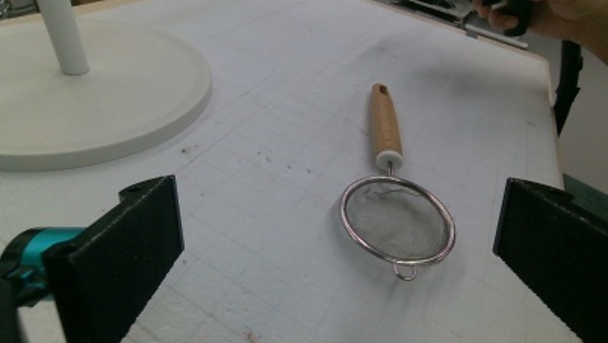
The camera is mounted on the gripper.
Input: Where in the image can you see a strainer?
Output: column 397, row 219
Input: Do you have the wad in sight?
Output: no
